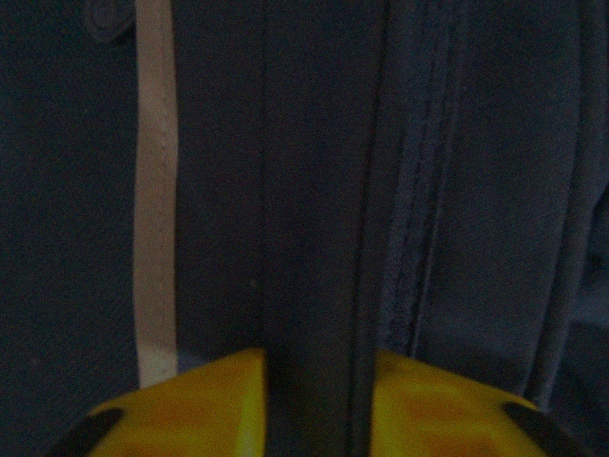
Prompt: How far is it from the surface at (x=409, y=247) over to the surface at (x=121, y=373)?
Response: 3 inches

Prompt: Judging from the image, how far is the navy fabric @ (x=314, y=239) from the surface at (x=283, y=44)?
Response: 2 inches

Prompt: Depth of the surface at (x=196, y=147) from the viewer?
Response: 4 inches

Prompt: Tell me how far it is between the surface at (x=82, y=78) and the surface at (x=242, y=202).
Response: 2 inches

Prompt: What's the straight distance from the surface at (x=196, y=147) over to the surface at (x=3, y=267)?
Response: 3 inches

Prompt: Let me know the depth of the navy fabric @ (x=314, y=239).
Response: 3 inches

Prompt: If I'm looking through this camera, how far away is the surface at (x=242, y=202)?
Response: 4 inches

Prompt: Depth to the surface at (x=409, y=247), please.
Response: 3 inches

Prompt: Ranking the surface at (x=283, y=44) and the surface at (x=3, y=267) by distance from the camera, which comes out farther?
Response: The surface at (x=3, y=267)

